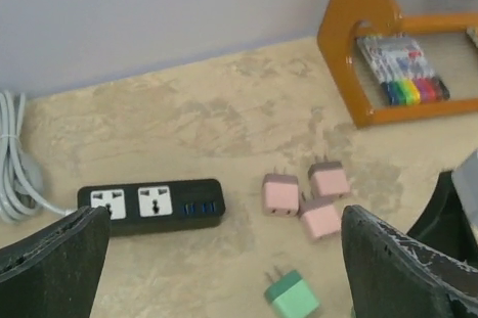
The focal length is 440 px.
Q1. If someone viewed this photo upside down, would the black power strip look lower than the green plug @ (x=289, y=296) to them?
A1. Yes.

Q2. Ignoring the half of the frame that the seated pink plug @ (x=319, y=215) is missing from, which half remains to look at, right or left?
A2. Right.

Q3. Starting from the centre of the picture, which direction leads toward the seated pink plug @ (x=319, y=215), left or right?
A3. Right.

Q4. In this photo, which way should my eyes move to go from the black power strip to the green plug @ (x=289, y=296), right or left?
A4. Right.

